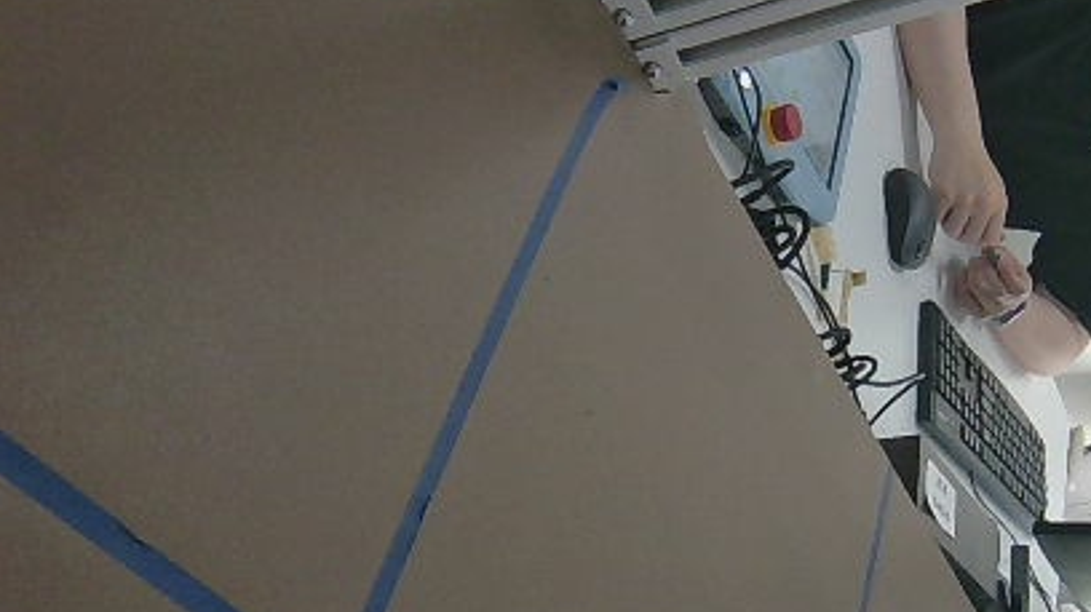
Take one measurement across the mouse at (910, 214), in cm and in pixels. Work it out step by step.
True span ≈ 9.8 cm
Edge pixels: (906, 171), (915, 266)
Span in pixels = √((915 - 906)² + (266 - 171)²) = 95 px
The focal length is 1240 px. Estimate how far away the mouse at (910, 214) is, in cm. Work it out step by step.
Distance from the camera = focal length × true span / span in pixels = 1240 × 9.8 / 95 = 127.9 cm
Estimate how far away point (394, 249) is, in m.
0.480
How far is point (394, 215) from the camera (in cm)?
48.2
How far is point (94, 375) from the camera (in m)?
0.363
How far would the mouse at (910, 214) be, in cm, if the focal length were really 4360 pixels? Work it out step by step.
Distance from the camera = focal length × true span / span in pixels = 4360 × 9.8 / 95 = 449.8 cm
